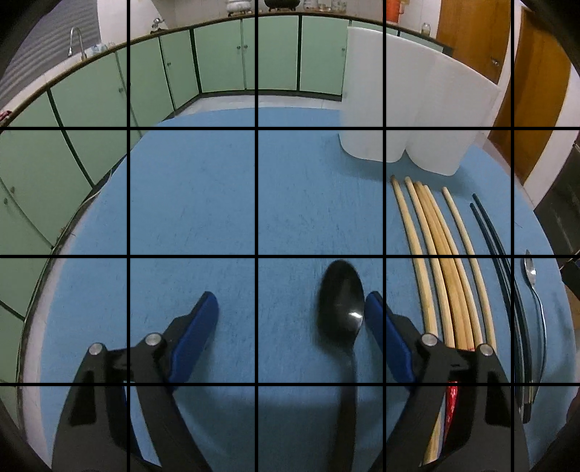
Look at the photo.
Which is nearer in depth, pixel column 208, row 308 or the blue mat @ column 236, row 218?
pixel column 208, row 308
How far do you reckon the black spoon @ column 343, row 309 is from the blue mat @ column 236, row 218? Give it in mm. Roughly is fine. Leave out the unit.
97
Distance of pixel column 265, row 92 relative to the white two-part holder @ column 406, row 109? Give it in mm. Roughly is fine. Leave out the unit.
1933
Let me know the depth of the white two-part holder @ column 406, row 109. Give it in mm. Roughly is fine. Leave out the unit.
148
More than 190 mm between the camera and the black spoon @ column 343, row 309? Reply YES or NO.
NO
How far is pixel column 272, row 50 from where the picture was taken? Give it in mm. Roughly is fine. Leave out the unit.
1310
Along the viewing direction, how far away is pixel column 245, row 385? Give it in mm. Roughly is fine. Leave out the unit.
91
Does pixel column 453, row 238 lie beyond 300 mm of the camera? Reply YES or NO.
NO
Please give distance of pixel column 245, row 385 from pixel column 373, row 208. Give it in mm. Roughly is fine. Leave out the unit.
145
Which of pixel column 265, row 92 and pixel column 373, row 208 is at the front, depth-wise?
pixel column 373, row 208
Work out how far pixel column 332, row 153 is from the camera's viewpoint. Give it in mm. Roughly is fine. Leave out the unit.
201
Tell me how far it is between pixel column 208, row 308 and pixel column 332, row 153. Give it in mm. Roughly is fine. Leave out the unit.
173
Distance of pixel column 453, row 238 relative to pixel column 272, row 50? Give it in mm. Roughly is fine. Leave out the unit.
1923
